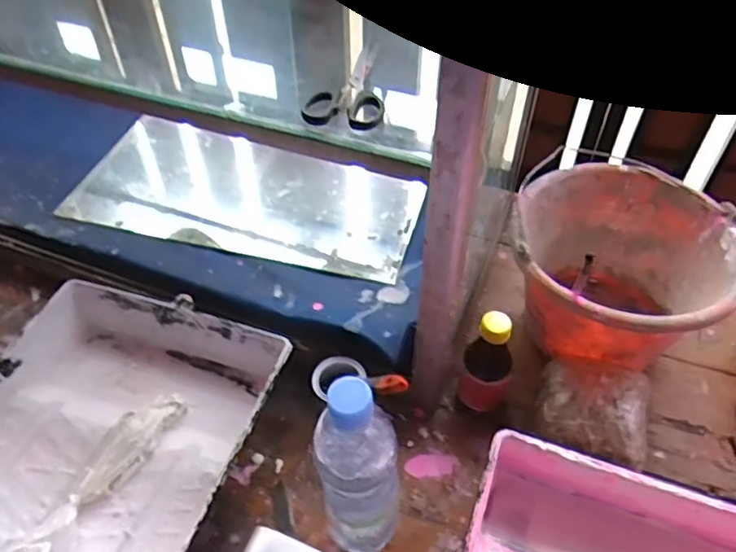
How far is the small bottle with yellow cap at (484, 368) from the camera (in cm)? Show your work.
Opposite edges: (498, 311), (478, 412)
Physical size across the line of sight ≈ 11.1 cm
Size in pixels = √((498 − 478)² + (412 − 311)²) = 103 px
Focal length ≈ 610 px
Depth = focal length × physical size / size in pixels = 610 × 11.1 / 103 = 65.7 cm
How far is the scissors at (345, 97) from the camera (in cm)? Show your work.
Opposite edges: (364, 45), (364, 131)
Physical size across the line of sight ≈ 7.8 cm
Size in pixels = 131 − 45 = 86 px
Depth = focal length × physical size / size in pixels = 610 × 7.8 / 86 = 55.3 cm
